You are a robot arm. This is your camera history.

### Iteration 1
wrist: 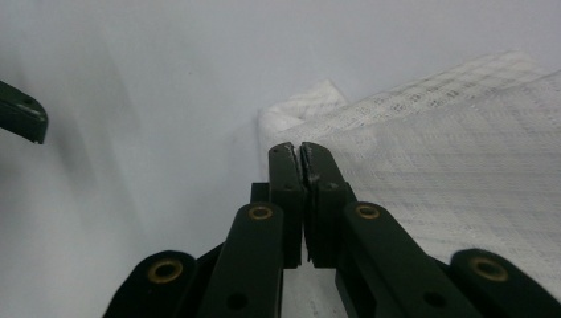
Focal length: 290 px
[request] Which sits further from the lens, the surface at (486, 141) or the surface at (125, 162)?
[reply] The surface at (125, 162).
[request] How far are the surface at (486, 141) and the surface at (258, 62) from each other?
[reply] Around 130 mm.
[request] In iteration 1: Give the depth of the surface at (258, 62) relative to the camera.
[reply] Around 176 mm.

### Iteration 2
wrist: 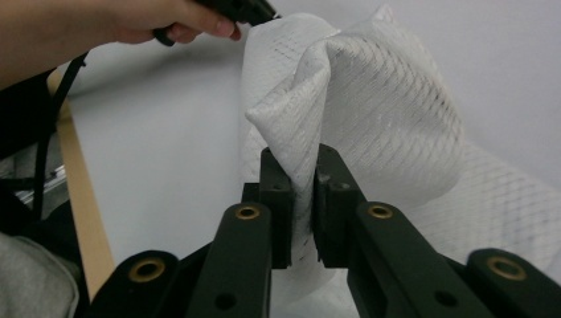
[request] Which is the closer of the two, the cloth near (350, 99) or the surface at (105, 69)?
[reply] The cloth near (350, 99).
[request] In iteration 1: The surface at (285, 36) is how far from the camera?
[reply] Around 182 mm.
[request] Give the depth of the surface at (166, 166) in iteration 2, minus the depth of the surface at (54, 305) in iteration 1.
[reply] 117 mm.

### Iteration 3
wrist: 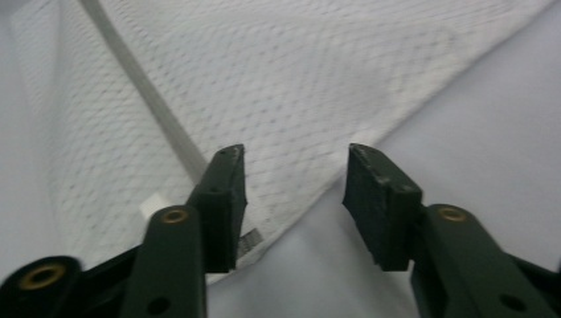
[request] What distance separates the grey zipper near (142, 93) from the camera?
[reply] Around 174 mm.
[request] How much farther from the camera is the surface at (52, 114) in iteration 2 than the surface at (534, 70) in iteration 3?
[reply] 193 mm.
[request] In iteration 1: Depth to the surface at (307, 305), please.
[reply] Around 101 mm.
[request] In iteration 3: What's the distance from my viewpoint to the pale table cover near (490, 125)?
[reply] Around 121 mm.
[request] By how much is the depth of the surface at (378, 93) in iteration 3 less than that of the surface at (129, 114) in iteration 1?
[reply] 37 mm.
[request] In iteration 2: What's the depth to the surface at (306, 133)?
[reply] Around 87 mm.
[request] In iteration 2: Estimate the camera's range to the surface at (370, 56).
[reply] Around 100 mm.
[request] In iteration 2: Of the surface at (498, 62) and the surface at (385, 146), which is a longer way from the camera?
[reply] The surface at (498, 62).
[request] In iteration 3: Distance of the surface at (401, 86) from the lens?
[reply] Around 135 mm.
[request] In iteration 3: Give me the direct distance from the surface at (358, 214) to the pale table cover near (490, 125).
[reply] Around 79 mm.
